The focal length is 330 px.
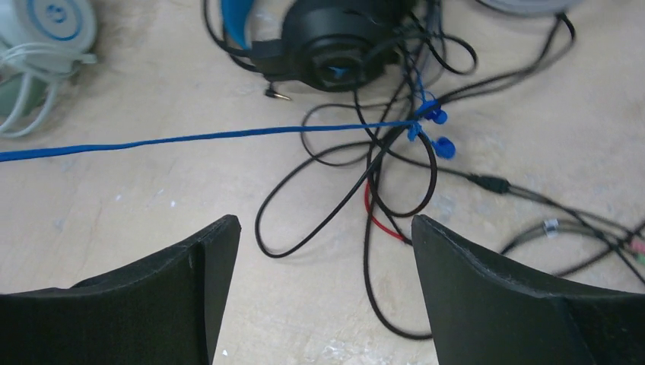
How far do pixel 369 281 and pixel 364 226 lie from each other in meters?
0.05

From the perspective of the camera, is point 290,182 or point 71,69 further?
point 71,69

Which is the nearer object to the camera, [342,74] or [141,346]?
[141,346]

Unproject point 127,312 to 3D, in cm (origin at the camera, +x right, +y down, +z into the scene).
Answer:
(-4.1, 2.5, 6.7)

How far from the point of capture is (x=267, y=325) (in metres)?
0.32

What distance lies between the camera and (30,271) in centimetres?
38.5

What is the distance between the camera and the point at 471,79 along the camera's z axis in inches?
12.58

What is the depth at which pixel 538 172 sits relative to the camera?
0.30 m

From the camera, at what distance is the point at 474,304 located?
8.7cm

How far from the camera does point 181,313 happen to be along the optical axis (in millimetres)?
91

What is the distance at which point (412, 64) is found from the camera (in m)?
0.33

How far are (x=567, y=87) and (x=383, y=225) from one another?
213mm

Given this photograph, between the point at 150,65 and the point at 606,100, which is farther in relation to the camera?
the point at 150,65

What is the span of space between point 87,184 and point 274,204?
9.22 inches

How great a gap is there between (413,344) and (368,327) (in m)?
0.04

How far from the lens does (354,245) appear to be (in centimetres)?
31.9

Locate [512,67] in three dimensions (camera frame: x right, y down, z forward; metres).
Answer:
(0.176, -0.116, 0.314)
